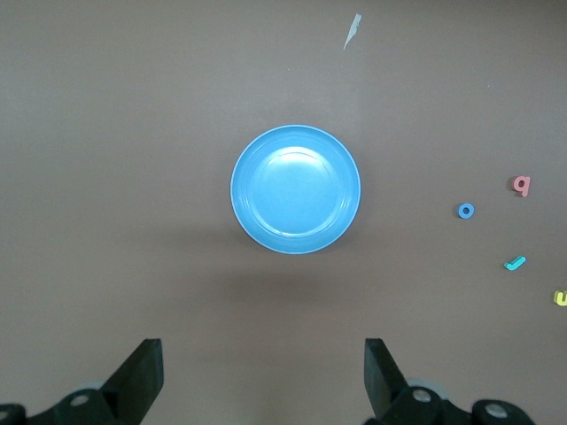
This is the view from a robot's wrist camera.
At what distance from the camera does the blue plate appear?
21.3 inches.
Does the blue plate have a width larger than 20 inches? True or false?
False.
